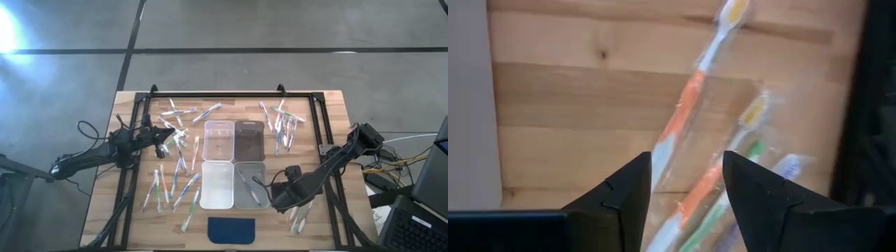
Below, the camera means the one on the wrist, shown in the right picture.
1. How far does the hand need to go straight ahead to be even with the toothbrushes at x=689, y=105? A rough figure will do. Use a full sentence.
The toothbrushes at x=689, y=105 lies ahead of the gripper tips, along the gripper axis, by 0.08 metres.
